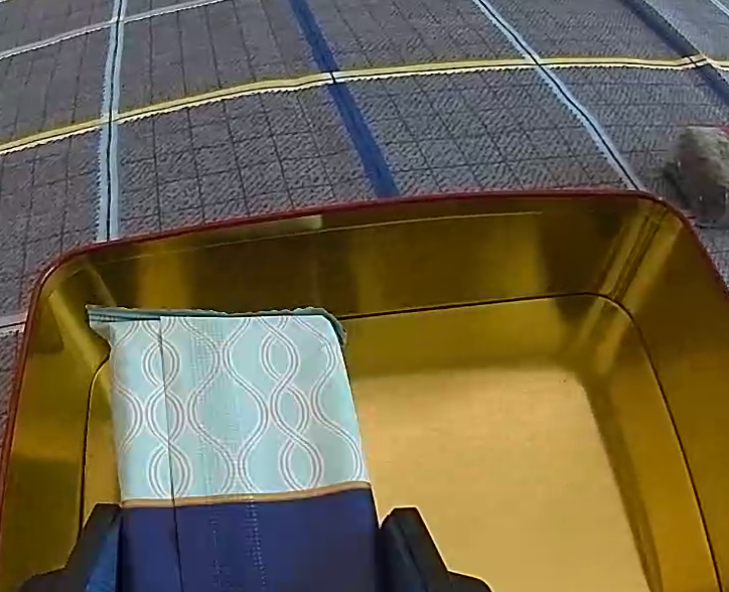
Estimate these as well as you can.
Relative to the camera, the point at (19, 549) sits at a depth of 4.2 in.
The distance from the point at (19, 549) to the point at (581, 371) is 6.4 in.
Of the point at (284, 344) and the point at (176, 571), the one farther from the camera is the point at (284, 344).
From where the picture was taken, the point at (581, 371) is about 7.2 in away.
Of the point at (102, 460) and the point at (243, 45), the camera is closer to the point at (102, 460).
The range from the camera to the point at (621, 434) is 6.8 in.
